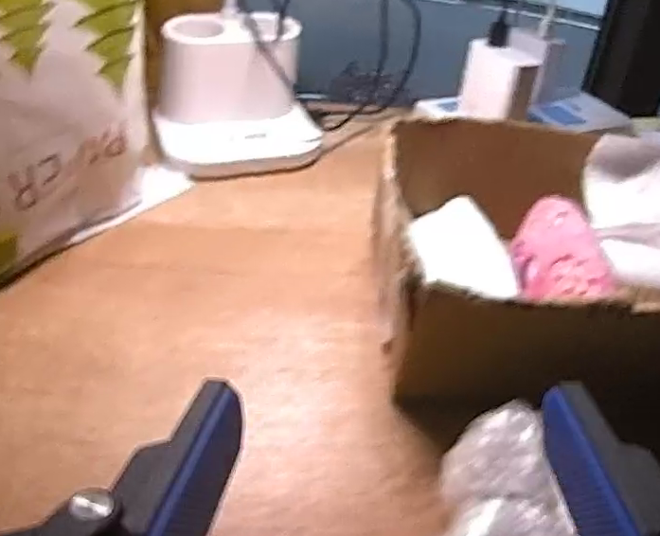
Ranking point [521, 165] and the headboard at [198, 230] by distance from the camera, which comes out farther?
Not in the image.
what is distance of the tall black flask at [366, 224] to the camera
Tall black flask not found.
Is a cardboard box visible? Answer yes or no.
Yes.
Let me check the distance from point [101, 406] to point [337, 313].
11.4 centimetres.
